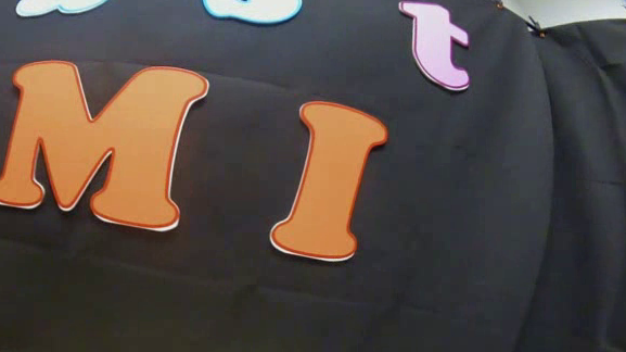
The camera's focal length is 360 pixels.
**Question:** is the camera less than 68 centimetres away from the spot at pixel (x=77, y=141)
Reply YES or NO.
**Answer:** YES.

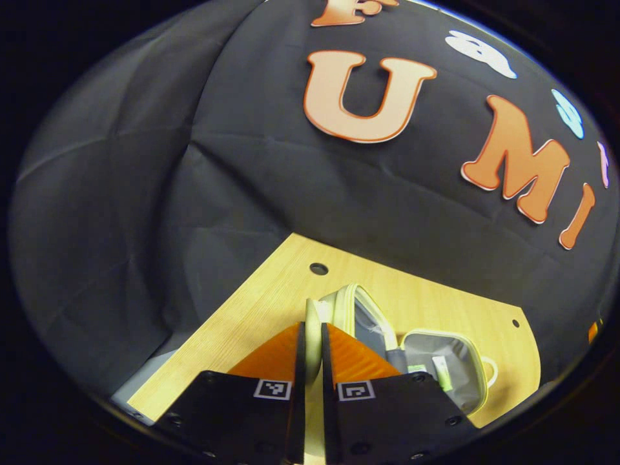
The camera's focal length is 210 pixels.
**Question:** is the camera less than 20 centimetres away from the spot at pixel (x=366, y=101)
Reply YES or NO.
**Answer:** NO.

